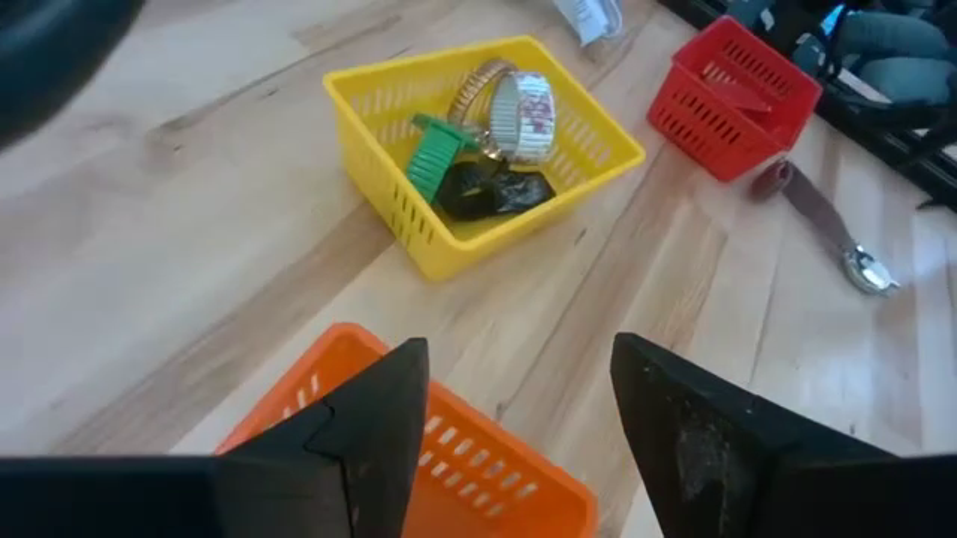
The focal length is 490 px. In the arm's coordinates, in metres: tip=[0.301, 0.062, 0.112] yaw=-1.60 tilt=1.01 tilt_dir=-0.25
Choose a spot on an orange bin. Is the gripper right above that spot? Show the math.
Orange bin: pixel (489, 490)
Going straight down, the gripper lands at: (410, 480)
Error right in the picture ≈ 0.025 m
Error up in the picture ≈ -0.008 m
Picture right, in the arm's axes = (cos(yaw), sin(yaw)) = (cos(-1.60), sin(-1.60)) = (-0.029, -1.000)
Picture up, in the arm's axes = (-sin(yaw), cos(yaw)) = (1.000, -0.029)
Move = error right × picture right + error up × picture up = 0.025 × (-0.029, -1.000) + (-0.008) × (1.000, -0.029) = (-0.009, -0.025) m
New position = tip + move = (0.301, 0.062) + (-0.009, -0.025) = (0.292, 0.037) m
Distance to move = √((-0.009)² + (-0.025)²) = 0.027 m
Lined up (within 0.02 m)? 0.027 ≥ 0.02, so no
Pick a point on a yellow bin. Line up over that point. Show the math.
Yellow bin: pixel (380, 91)
Going straight down, the gripper lands at: (410, 480)
Error right in the picture ≈ -0.044 m
Error up in the picture ≈ 0.179 m
Picture right, in the arm's axes = (cos(yaw), sin(yaw)) = (cos(-1.60), sin(-1.60)) = (-0.029, -1.000)
Picture up, in the arm's axes = (-sin(yaw), cos(yaw)) = (1.000, -0.029)
Move = error right × picture right + error up × picture up = -0.044 × (-0.029, -1.000) + 0.179 × (1.000, -0.029) = (0.180, 0.039) m
New position = tip + move = (0.301, 0.062) + (0.180, 0.039) = (0.481, 0.101) m
Distance to move = √(0.180² + 0.039²) = 0.184 m
Already lined up (within 0.02 m)? 0.184 ≥ 0.02, so no
